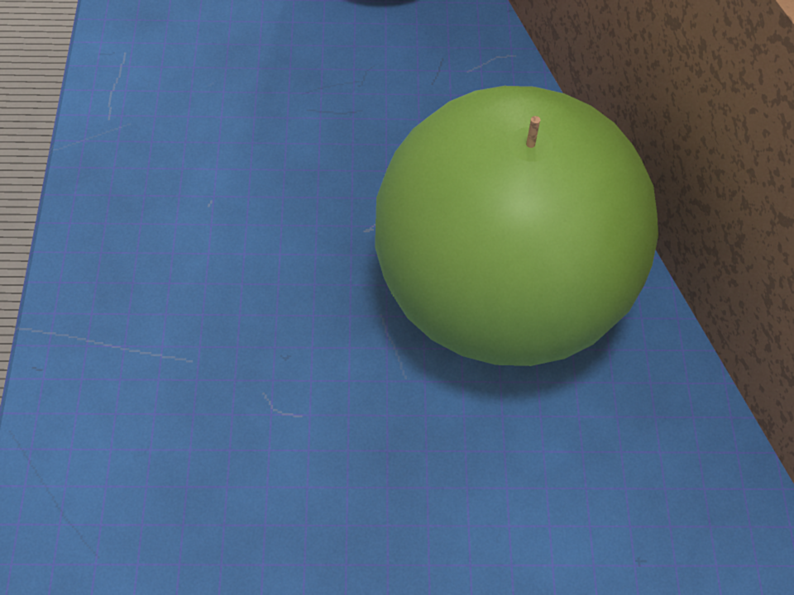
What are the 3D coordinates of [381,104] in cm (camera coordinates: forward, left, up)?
(42.2, 0.6, 7.0)

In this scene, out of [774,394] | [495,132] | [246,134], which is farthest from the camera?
[246,134]

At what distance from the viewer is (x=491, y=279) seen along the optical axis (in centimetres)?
31.1

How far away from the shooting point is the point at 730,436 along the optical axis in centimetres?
35.6

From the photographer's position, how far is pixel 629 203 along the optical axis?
1.044ft

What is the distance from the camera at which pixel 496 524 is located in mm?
339

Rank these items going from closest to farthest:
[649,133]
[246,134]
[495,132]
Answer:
[495,132] → [649,133] → [246,134]

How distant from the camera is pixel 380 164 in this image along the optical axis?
40.8cm

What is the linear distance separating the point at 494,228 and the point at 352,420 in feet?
0.272

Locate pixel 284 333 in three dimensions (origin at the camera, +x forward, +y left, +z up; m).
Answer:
(0.371, 0.036, -0.011)

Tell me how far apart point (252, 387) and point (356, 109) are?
0.385 feet

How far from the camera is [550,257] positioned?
0.308m

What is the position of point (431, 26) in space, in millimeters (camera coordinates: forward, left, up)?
(443, -13, 103)

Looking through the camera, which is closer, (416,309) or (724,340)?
(416,309)

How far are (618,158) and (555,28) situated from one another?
0.367 ft

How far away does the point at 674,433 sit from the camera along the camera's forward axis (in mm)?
356

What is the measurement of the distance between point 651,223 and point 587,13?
9.6 centimetres

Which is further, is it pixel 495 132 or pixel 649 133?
pixel 649 133

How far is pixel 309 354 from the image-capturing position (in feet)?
1.203

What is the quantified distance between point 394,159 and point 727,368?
126 mm

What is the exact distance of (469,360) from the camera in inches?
14.46

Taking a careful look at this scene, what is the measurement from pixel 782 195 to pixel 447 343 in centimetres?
10.1

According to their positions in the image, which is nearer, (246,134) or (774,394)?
(774,394)
